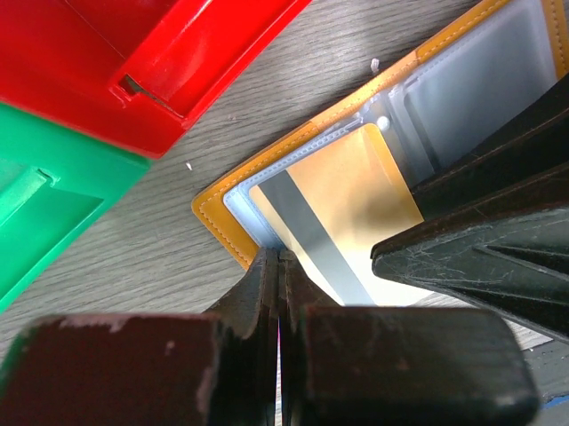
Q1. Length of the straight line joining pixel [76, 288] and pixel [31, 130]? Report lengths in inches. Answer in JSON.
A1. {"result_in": 3.8}

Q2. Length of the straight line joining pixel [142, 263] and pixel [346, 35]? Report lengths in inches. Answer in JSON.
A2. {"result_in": 4.7}

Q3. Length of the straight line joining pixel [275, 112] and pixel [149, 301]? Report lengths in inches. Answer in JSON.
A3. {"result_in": 3.8}

